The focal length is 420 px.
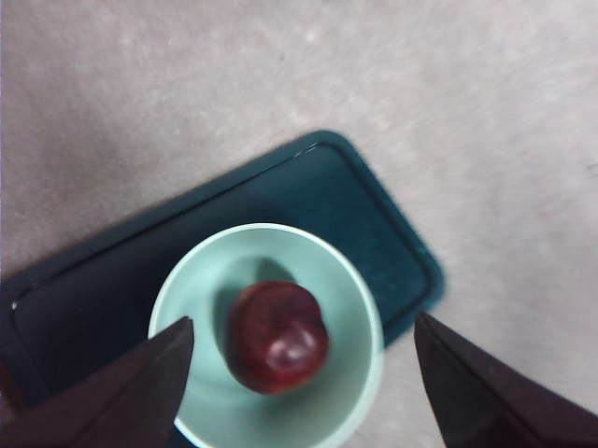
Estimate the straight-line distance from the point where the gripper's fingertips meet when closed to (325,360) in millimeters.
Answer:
122

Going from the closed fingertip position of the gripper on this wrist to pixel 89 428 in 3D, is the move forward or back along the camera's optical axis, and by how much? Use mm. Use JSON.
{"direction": "back", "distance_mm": 50}

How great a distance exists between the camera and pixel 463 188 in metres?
0.371

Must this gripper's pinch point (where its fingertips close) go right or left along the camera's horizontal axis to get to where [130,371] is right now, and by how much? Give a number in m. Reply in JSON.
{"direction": "left", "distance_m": 0.038}

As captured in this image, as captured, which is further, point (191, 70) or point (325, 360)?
point (191, 70)

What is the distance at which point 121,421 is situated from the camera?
0.084 m

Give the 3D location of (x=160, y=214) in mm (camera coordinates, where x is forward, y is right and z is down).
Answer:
(283, -97, -7)

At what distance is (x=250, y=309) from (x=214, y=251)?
4.4 centimetres

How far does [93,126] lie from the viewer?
0.967 ft

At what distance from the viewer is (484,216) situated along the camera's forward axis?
367 millimetres

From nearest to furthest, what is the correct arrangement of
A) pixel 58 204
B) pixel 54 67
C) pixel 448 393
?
pixel 448 393 → pixel 58 204 → pixel 54 67

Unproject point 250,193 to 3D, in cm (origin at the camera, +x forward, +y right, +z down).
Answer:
(30.9, -4.0, -2.3)

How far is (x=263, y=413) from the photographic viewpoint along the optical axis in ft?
0.791

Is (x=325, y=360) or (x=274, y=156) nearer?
(x=325, y=360)

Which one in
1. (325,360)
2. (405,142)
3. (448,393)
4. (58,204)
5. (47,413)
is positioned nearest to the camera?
(47,413)

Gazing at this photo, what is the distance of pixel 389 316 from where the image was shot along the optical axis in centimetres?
30.5

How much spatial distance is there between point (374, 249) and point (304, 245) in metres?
0.079

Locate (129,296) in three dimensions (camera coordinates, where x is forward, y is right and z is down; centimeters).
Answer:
(26.1, -10.8, 4.4)

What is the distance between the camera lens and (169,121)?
31.2 centimetres

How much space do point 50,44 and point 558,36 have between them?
1.692 ft

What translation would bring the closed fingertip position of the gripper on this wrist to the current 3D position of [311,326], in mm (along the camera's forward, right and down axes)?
(103, 2, 25)

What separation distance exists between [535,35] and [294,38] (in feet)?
0.957

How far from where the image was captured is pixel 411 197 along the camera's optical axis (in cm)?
35.2

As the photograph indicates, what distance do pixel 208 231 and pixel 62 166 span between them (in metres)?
0.103

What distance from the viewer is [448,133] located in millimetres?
388

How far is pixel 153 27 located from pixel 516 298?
363 millimetres

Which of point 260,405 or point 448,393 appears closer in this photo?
point 448,393
